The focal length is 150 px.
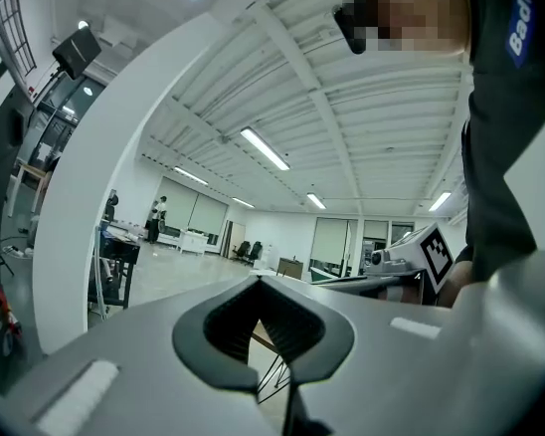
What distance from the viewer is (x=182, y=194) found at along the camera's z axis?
4594 mm

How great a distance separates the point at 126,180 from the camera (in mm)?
3614

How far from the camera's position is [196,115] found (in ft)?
6.67

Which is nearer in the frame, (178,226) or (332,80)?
(332,80)

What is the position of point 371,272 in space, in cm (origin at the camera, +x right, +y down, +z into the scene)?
(14.7, 8.2, 20.0)

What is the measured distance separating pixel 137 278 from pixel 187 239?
3005 mm

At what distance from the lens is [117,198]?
1579 millimetres

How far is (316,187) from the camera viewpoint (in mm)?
4043

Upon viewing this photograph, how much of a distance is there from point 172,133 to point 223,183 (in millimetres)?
2325

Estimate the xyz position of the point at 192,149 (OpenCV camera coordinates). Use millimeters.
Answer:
(-2044, -1742, 3278)

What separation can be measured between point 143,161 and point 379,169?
6.79m

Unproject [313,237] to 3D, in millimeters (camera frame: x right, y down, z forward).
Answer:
(1458, 692, 5253)

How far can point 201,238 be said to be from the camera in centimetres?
503.8

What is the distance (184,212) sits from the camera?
185.28 inches

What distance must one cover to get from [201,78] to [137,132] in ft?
5.57

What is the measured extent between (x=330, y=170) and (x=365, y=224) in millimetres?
2812

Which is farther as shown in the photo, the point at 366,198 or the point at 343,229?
the point at 343,229

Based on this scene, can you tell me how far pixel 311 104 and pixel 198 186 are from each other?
14.408 ft

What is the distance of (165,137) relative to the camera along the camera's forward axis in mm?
2835

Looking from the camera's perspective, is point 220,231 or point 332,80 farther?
point 220,231

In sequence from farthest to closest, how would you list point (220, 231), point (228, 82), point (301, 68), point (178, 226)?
1. point (220, 231)
2. point (178, 226)
3. point (228, 82)
4. point (301, 68)

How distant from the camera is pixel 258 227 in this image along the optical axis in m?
5.92

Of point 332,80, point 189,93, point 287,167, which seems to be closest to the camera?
point 332,80
